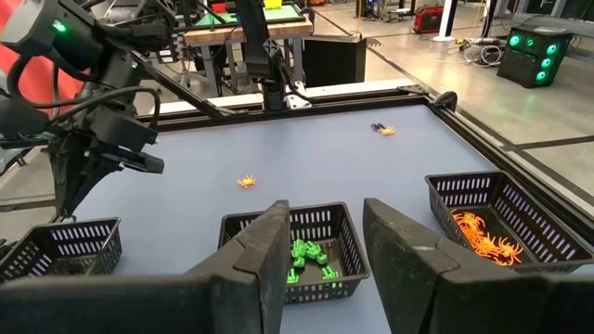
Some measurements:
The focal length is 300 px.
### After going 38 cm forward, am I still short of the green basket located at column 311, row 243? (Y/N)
N.

